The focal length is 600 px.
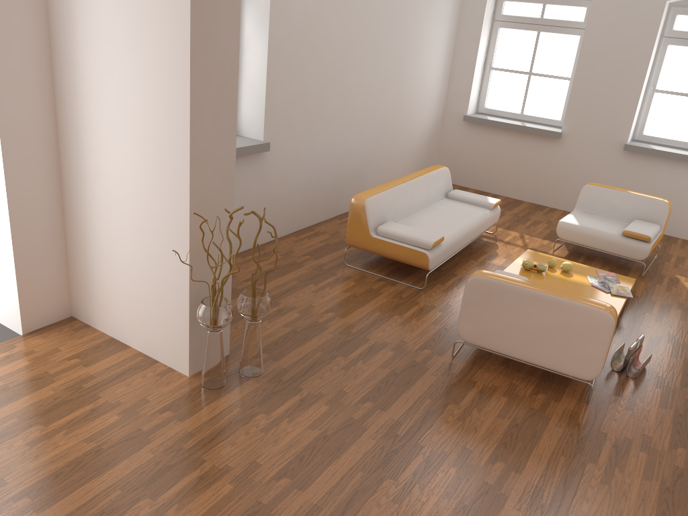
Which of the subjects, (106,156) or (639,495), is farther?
(106,156)

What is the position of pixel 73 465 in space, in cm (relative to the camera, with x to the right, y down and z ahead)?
(-127, 98, 280)

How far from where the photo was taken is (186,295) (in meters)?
3.37

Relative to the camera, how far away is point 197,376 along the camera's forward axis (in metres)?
3.57

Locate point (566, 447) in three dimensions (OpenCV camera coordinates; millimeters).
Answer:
(1231, 1049, 3303)

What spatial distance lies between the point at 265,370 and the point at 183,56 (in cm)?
189

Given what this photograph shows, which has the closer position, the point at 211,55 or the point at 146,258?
the point at 211,55

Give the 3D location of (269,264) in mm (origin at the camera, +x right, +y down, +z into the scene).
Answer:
(-656, 56, 5268)

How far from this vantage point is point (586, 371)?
3.63 metres

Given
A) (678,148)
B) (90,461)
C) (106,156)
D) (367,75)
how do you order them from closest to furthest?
(90,461), (106,156), (367,75), (678,148)

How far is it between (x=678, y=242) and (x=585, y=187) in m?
1.54

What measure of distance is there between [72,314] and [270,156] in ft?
7.31

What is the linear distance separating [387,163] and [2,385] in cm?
516

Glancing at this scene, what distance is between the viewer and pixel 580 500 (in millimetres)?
2925

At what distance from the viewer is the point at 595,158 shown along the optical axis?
24.9 feet

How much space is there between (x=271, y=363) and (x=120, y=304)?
1013 millimetres

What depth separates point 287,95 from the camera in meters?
5.40

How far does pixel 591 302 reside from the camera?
11.6ft

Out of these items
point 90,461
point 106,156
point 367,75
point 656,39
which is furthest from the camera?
point 656,39

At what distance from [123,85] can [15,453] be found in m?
1.93

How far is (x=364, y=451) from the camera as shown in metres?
3.11

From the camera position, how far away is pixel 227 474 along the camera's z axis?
285 cm

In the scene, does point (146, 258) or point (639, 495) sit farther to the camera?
point (146, 258)
